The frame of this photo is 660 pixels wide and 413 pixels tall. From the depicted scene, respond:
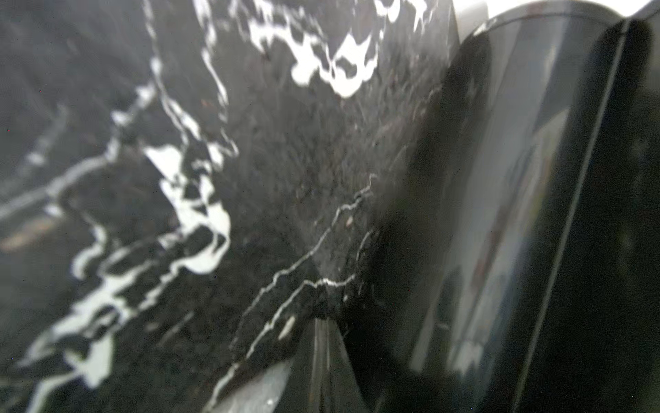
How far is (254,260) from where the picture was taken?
69mm

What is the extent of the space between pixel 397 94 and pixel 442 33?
4.9cm

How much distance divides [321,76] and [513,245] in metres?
0.094

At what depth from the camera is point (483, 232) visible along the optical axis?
0.095 metres

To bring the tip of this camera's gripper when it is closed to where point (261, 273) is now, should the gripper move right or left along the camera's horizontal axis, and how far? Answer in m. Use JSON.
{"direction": "left", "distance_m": 0.019}

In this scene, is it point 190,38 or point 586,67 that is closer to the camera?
point 190,38

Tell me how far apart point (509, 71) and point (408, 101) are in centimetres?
5.0

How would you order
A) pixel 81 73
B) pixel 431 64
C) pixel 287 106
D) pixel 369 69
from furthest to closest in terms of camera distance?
1. pixel 431 64
2. pixel 369 69
3. pixel 287 106
4. pixel 81 73

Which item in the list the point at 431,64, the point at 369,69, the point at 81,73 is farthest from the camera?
the point at 431,64

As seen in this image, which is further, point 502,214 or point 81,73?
point 502,214

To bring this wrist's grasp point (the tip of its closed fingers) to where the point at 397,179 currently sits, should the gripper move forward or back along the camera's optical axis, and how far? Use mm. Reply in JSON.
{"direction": "forward", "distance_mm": 21}

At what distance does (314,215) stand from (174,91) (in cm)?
5.1

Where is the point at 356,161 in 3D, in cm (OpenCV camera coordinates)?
(1.3, -1.5, 9.2)

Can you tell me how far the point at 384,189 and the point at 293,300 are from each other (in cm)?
6.2

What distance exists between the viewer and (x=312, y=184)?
7.8 cm

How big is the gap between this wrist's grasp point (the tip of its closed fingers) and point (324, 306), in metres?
0.010

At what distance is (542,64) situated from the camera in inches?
4.04

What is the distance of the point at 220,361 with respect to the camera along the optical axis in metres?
0.068

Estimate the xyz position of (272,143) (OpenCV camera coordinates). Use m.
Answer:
(-0.014, -0.016, 0.065)

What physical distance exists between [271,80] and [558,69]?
12.5 cm

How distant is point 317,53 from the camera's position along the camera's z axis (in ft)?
0.227

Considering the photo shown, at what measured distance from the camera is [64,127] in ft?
0.126

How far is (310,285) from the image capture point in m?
0.088

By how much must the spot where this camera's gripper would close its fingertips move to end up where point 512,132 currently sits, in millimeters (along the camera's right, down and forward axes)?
(83, -79, 5)

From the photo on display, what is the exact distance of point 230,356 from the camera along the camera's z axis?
0.070 meters

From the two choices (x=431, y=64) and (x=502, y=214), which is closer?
(x=502, y=214)

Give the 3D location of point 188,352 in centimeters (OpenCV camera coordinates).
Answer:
(-3.5, 3.7, 6.1)
